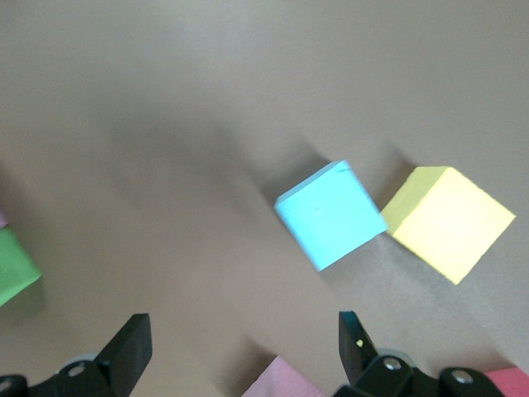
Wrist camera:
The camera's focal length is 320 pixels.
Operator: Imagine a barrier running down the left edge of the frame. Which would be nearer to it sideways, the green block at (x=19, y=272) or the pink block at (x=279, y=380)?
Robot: the green block
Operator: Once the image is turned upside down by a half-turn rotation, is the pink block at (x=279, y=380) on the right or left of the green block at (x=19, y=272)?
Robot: left
